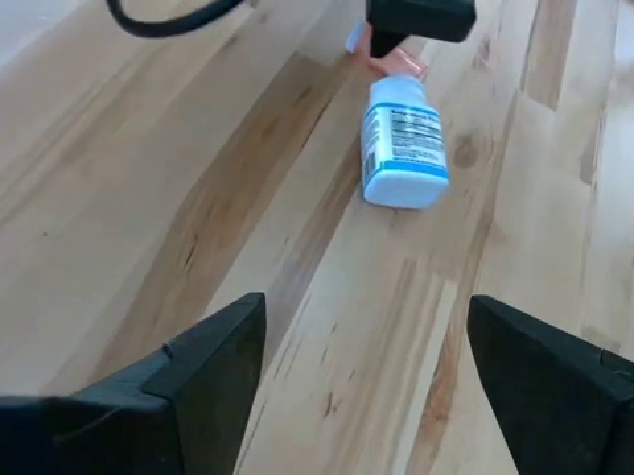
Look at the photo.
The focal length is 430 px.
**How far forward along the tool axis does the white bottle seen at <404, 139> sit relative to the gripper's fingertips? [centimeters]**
17.2 centimeters ahead.

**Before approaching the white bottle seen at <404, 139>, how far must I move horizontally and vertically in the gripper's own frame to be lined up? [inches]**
It's 1.2 inches to the right and 1.0 inches up.

